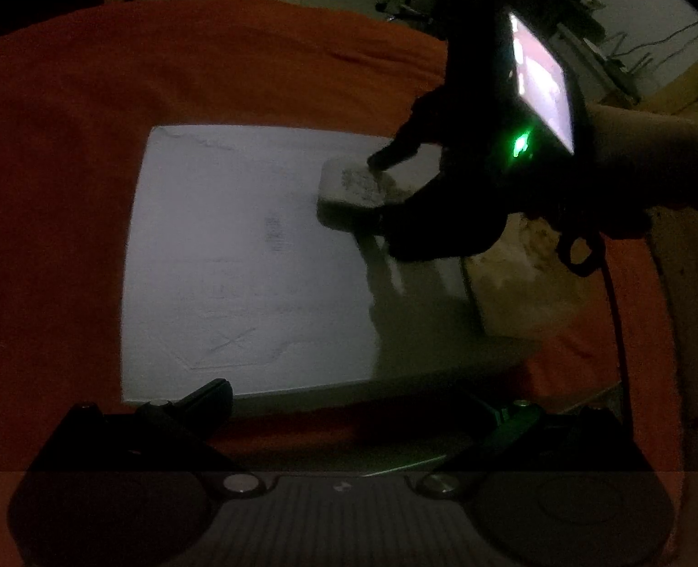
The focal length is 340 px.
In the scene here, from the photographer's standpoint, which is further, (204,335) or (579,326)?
(579,326)

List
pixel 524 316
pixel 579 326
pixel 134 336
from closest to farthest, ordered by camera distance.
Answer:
pixel 134 336 → pixel 524 316 → pixel 579 326

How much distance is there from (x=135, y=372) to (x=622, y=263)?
0.72 meters

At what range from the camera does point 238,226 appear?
0.795 ft

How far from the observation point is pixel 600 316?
41.4 cm

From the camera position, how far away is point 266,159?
27.3cm

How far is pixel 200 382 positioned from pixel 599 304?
52.9 centimetres

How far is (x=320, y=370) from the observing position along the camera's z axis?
0.722 feet

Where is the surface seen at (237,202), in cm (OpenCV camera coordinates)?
(-8.6, -6.3, 24.9)

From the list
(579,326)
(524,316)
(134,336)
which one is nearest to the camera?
(134,336)

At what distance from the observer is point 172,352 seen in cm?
19.5

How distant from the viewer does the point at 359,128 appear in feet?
1.23

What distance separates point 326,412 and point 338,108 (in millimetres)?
341

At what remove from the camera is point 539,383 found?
32.6 cm

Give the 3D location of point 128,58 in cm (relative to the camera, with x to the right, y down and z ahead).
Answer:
(-29.9, -31.7, 32.0)

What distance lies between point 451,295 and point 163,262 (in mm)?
223

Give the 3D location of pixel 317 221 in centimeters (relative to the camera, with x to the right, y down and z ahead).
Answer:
(-2.5, -4.8, 26.3)

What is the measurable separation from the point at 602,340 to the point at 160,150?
1.941 feet

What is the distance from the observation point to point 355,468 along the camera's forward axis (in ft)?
0.74

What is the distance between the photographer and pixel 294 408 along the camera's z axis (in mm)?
220
